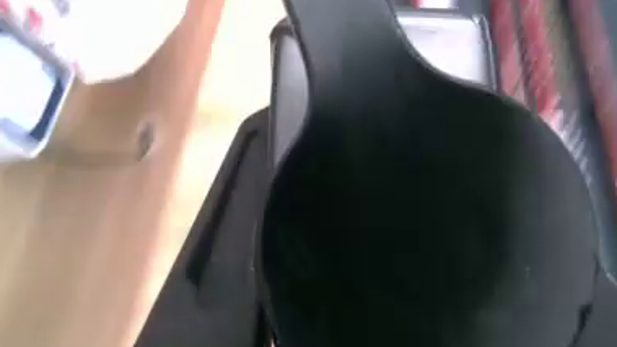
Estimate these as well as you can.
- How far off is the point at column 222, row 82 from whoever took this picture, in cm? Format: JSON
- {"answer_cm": 88.0}
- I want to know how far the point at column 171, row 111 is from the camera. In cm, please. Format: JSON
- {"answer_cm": 85.6}
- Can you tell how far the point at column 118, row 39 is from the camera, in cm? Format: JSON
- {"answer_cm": 57.9}
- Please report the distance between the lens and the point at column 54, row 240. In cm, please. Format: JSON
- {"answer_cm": 59.9}
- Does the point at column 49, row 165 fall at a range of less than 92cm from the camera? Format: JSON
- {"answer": true}
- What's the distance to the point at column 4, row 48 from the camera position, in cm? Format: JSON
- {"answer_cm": 46.0}
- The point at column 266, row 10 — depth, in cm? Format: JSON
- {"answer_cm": 95.6}
